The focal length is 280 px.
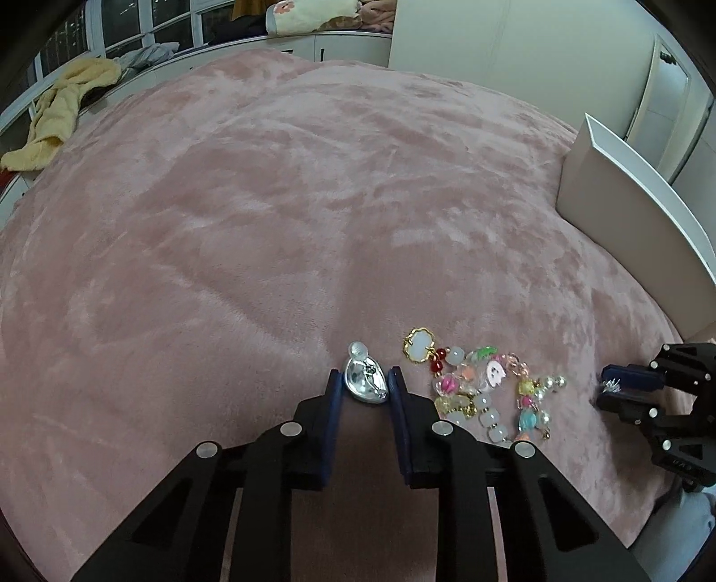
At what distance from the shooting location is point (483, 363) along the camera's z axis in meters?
0.133

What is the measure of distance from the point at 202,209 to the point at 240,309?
0.257 feet

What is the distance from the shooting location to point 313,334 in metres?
0.130

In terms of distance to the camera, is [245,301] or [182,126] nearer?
[245,301]

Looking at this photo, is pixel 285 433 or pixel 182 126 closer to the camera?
pixel 285 433

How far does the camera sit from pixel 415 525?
0.306 ft

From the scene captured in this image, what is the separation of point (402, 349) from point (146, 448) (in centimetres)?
13.6

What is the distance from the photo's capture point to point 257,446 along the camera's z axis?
0.229 ft

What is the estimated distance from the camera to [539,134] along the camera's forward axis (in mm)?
296

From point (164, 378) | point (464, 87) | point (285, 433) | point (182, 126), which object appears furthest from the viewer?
point (464, 87)

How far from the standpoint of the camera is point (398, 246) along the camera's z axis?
162 millimetres

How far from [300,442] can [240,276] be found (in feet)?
0.305

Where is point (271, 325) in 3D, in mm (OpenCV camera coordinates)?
(-43, 8, 127)

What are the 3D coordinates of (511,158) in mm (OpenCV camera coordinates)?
(177, -175, 252)

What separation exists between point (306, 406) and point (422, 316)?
0.257 ft

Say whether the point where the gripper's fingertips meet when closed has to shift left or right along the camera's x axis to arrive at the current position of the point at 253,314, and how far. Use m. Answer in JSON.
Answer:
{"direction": "left", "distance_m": 0.051}

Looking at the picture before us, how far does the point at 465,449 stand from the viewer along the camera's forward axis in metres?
0.068

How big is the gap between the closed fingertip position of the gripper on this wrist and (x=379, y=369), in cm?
1.3

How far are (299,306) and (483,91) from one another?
578mm

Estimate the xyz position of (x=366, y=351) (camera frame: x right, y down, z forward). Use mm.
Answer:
(3, 20, 129)

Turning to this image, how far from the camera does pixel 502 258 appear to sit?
0.170 meters

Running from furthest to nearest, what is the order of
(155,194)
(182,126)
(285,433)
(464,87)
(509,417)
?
(464,87)
(182,126)
(155,194)
(509,417)
(285,433)

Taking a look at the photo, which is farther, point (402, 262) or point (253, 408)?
point (402, 262)

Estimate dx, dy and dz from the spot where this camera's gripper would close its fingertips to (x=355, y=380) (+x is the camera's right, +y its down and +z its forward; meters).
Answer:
(-0.002, -0.003, -0.011)

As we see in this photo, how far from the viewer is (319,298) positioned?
13.9 cm

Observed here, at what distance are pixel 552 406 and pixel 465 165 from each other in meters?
0.216

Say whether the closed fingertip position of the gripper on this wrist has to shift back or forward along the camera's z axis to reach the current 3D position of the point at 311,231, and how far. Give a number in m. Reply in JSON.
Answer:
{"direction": "forward", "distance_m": 0.026}
